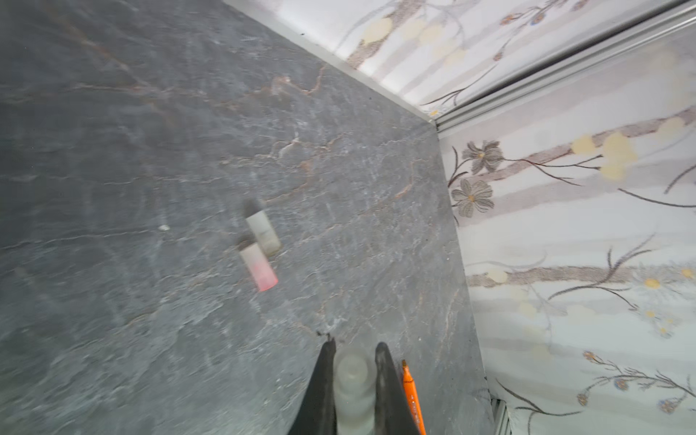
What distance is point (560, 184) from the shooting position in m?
0.548

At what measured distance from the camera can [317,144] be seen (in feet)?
0.937

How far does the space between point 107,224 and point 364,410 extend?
0.556ft

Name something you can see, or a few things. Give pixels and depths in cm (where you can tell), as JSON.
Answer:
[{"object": "grey cap", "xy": [263, 232], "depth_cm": 20.4}, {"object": "pink cap", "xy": [260, 271], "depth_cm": 19.4}, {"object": "pale cap", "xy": [352, 380]}]

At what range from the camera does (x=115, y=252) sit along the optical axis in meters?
0.142

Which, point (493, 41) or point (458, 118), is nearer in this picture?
point (493, 41)

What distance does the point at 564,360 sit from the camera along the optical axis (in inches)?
22.24

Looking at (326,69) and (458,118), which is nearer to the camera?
(326,69)

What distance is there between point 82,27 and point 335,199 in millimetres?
224

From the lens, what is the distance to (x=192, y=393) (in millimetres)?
158

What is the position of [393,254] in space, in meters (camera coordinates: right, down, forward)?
(0.060, 0.056, 0.370)

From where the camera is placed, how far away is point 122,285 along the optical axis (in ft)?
0.467

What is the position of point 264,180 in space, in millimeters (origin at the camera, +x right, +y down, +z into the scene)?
(-82, -30, 226)

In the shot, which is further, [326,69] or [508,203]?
[508,203]

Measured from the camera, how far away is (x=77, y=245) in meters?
0.131

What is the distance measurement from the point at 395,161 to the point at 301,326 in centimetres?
29.8

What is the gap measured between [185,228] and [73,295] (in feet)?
0.198

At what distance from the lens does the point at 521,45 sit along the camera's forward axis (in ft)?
1.551
